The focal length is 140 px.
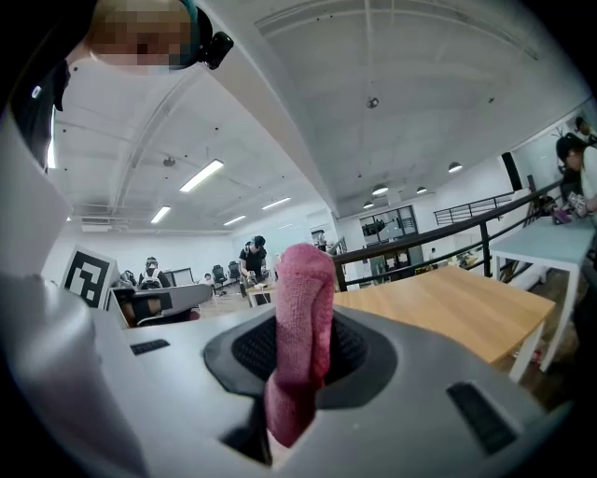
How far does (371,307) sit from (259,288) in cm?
136.1

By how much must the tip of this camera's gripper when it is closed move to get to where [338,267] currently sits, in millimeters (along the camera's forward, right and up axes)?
(978, 289, -215)

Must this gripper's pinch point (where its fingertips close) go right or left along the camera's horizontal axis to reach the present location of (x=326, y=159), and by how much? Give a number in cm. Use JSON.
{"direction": "right", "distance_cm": 69.5}

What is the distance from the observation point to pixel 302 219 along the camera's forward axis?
575.3 centimetres

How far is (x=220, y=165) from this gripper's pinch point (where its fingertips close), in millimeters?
2678

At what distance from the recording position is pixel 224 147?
8.594ft

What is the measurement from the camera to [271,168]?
3992 mm

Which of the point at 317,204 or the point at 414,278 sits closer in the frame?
the point at 414,278

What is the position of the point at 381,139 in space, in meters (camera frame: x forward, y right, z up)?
(3.181, 2.208, 2.630)

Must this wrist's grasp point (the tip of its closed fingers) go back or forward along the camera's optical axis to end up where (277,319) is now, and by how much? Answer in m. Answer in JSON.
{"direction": "back", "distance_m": 0.027}

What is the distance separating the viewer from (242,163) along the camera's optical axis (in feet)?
11.112

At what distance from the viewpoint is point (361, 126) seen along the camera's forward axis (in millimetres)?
2704

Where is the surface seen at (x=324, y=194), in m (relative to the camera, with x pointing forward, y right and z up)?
(3.175, 0.497, 0.912)

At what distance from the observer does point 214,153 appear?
2.648 m

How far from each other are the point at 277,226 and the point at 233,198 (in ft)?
6.947

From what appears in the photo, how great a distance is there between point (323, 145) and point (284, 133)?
2.638 metres

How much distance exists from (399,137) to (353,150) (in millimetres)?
1471

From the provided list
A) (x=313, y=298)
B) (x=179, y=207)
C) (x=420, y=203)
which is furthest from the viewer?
(x=420, y=203)

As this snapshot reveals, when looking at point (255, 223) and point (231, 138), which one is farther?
point (255, 223)

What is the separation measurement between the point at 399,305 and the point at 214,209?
6452mm

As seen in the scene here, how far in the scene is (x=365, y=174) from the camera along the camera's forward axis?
4922mm

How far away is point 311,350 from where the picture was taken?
7.3 centimetres

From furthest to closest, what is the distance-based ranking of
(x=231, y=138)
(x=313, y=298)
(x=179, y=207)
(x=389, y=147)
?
1. (x=179, y=207)
2. (x=389, y=147)
3. (x=231, y=138)
4. (x=313, y=298)

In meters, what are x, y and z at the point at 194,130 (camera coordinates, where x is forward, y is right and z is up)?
(1.868, -2.013, 1.929)

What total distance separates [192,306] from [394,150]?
5462 millimetres

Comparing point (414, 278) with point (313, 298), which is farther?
point (414, 278)

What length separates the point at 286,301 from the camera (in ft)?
0.259
